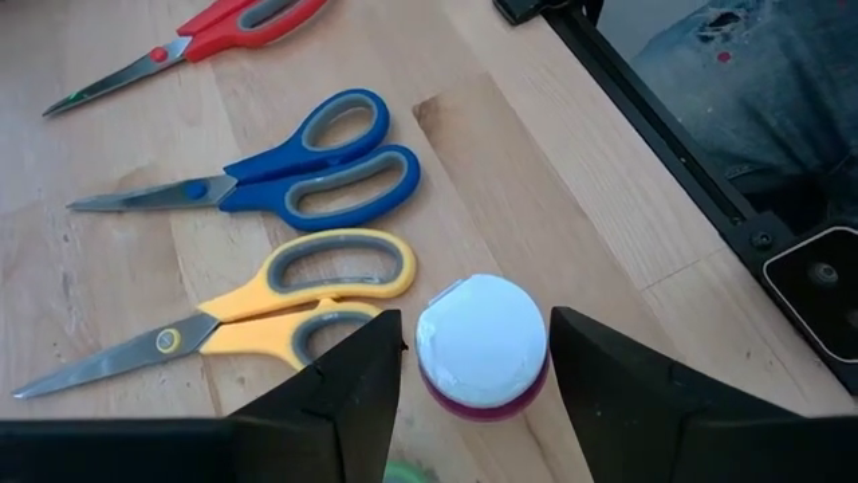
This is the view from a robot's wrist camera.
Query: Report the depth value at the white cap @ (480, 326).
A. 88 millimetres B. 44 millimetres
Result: A
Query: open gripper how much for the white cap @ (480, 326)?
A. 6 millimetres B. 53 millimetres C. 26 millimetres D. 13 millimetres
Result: C
